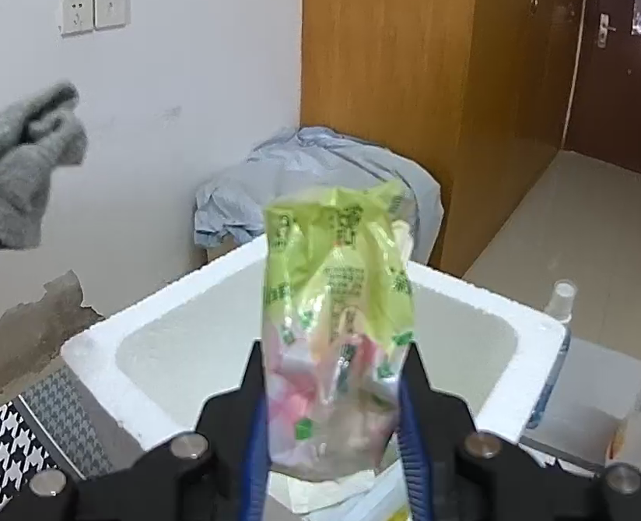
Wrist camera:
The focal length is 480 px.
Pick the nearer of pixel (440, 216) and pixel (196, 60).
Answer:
pixel (196, 60)
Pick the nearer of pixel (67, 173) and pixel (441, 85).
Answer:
pixel (67, 173)
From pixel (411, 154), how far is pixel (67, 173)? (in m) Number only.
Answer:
0.98
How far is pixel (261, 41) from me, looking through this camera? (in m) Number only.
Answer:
1.33
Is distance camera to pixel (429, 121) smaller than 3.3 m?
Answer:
yep
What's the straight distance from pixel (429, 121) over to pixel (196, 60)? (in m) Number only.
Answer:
0.69
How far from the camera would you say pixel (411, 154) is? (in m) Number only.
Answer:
1.41
